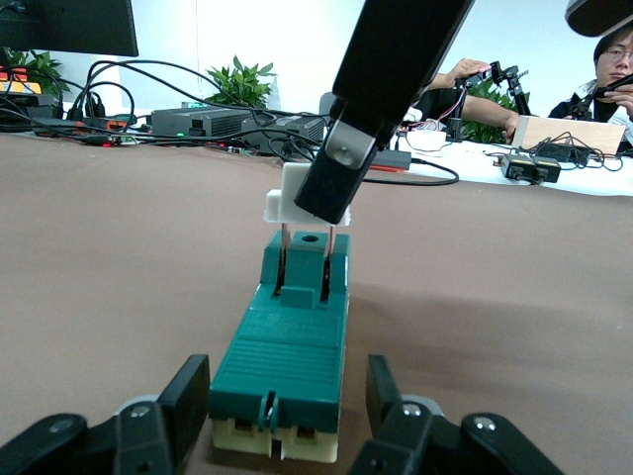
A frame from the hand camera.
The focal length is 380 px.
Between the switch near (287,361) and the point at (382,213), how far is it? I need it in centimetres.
29.6
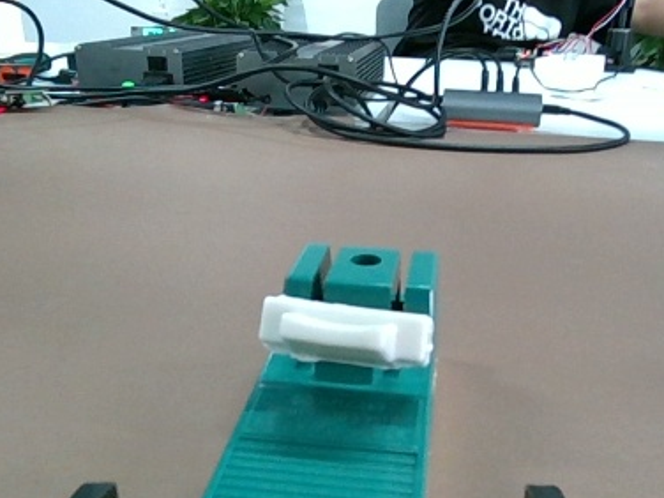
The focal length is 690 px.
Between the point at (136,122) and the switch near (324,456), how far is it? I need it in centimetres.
52.9
